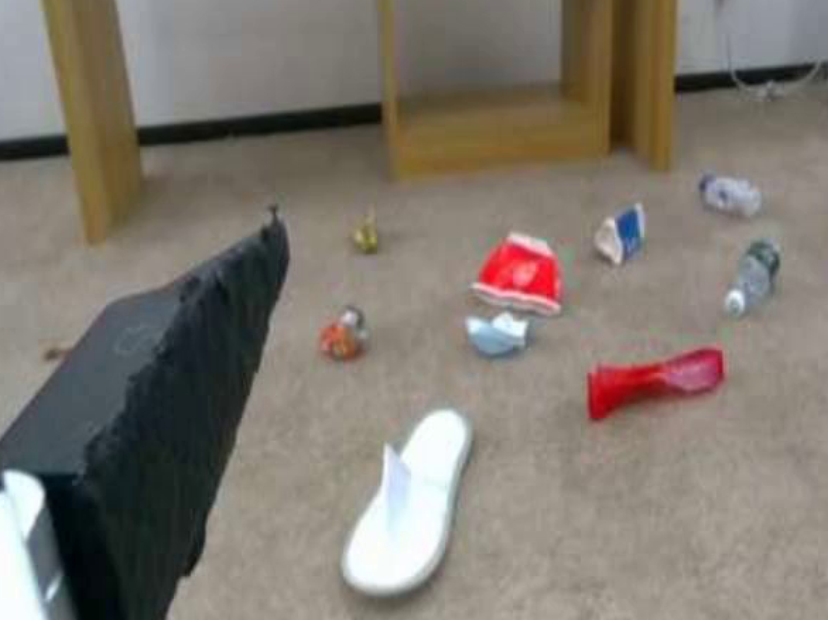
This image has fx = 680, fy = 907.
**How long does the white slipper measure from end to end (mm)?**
239

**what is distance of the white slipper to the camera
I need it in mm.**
720

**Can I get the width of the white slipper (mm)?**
89

